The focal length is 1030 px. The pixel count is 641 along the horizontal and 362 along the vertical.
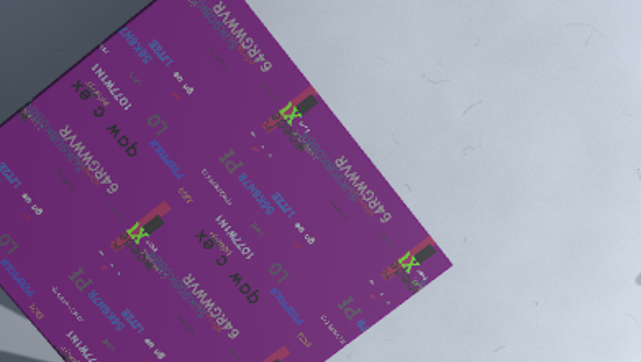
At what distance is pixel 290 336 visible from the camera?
27.3 centimetres

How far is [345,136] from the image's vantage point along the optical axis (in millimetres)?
264

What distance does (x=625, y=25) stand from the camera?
1.067 feet

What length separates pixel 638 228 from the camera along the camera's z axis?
339 mm

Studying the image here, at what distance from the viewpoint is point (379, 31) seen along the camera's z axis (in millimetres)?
317

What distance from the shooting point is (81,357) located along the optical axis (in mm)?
268
